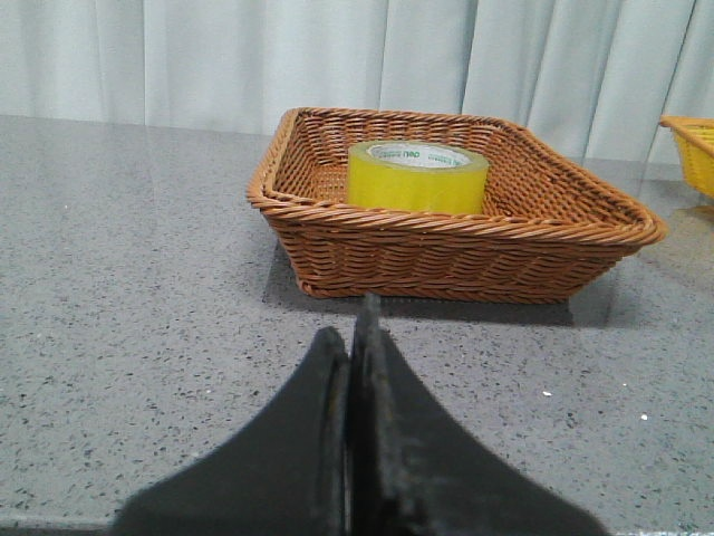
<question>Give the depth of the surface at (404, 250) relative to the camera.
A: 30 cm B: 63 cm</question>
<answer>A</answer>
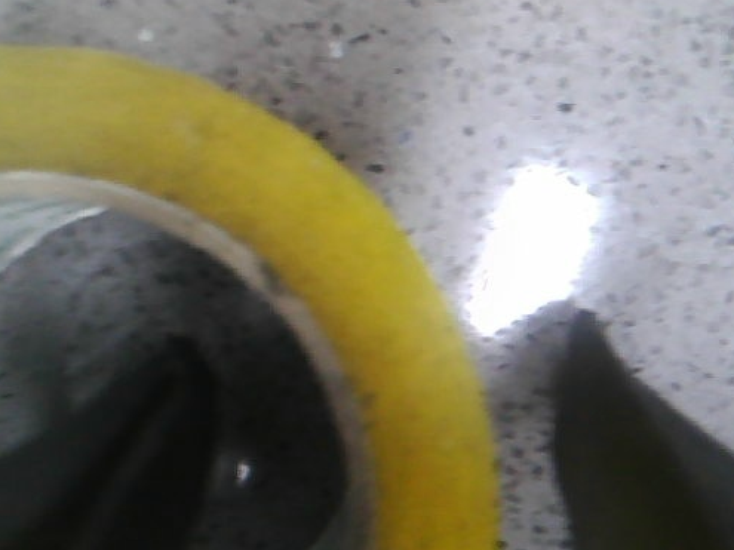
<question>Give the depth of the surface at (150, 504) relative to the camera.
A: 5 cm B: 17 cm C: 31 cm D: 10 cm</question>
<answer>D</answer>
